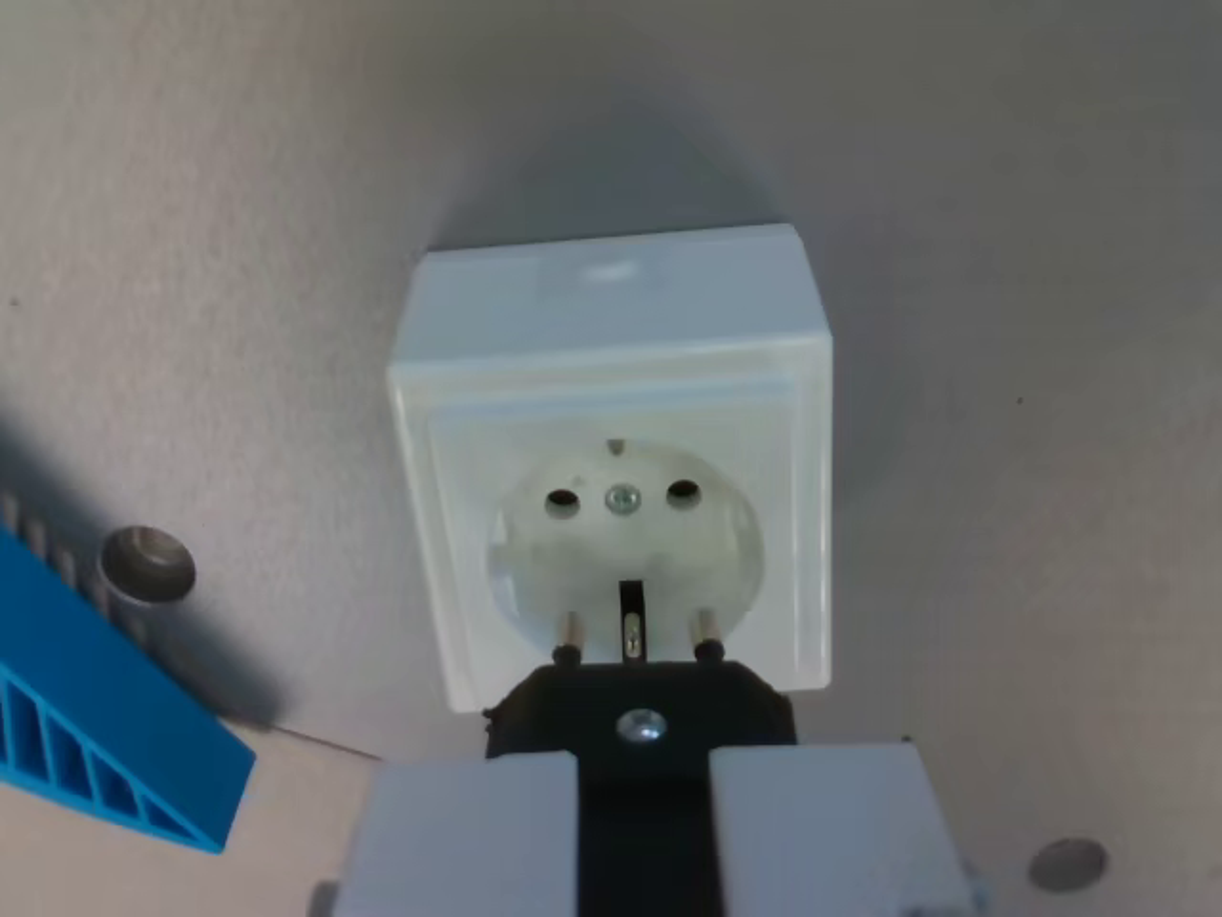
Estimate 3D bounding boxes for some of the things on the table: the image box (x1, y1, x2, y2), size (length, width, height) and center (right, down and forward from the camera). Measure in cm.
- white power socket: [390, 225, 832, 713]; [5.8, 5.7, 4.9]; [0.2, -0.1, 18.4] cm

